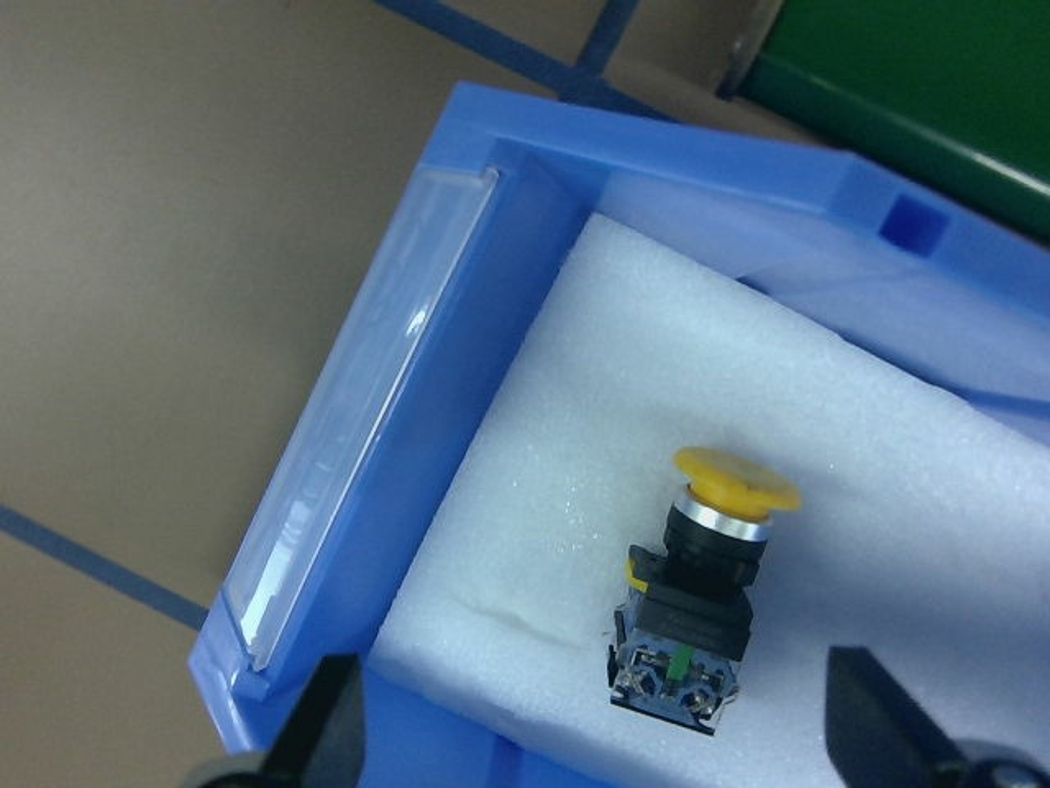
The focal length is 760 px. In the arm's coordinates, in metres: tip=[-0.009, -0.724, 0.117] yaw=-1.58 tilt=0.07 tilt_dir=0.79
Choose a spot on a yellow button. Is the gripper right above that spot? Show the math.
Yellow button: pixel (727, 483)
Spot straight below the gripper: (583, 552)
Offset right in the picture: about 0.041 m
Offset up in the picture: about 0.028 m
Picture right, in the arm's axes = (cos(yaw), sin(yaw)) = (cos(-1.58), sin(-1.58)) = (-0.009, -1.000)
Picture up, in the arm's axes = (-sin(yaw), cos(yaw)) = (1.000, -0.009)
Move = offset right * picture right + offset up * picture up = 0.041 * (-0.009, -1.000) + 0.028 * (1.000, -0.009) = (0.028, -0.041) m
Target = tip + move = (-0.009, -0.724) + (0.028, -0.041) = (0.019, -0.765) m
Length of the move = sqrt(0.028^2 + (-0.041)^2) = 0.050 m
Lined up (within 0.02 m)? 0.050 >= 0.02, so no
